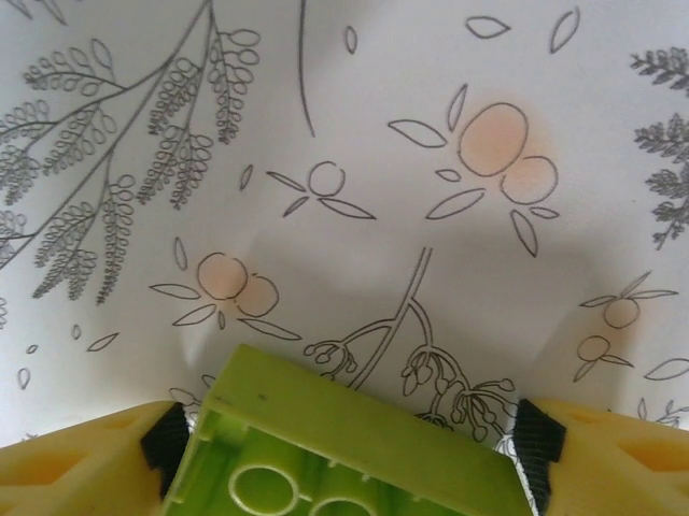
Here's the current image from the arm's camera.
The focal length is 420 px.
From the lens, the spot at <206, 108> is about 7.4 cm away.
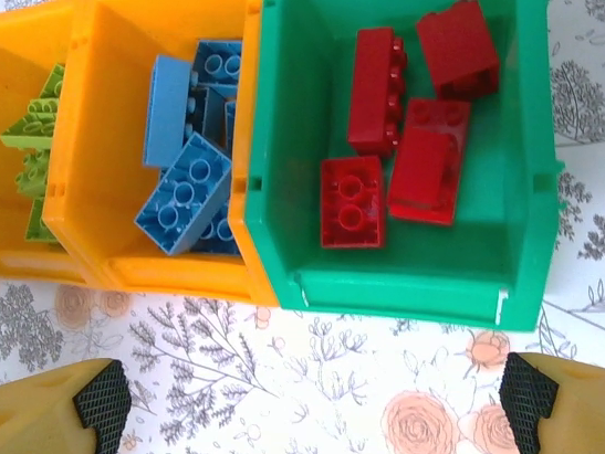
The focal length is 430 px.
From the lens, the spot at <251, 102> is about 19.8 cm away.
